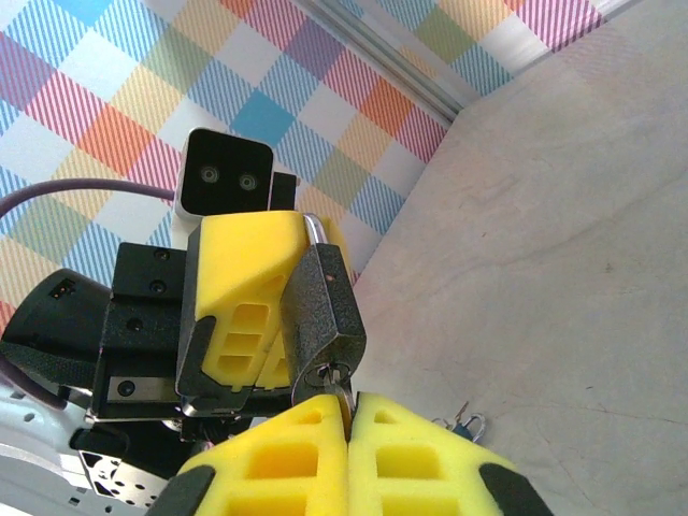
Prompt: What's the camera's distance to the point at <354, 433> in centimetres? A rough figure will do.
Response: 7 cm

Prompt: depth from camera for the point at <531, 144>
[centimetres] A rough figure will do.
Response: 49 cm

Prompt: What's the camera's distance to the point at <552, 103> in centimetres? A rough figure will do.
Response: 51 cm

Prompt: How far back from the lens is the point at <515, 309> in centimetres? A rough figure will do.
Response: 36 cm

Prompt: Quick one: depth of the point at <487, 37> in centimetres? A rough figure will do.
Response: 66 cm

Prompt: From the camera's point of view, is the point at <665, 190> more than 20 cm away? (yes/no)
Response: yes

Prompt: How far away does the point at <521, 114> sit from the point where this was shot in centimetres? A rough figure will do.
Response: 57 cm

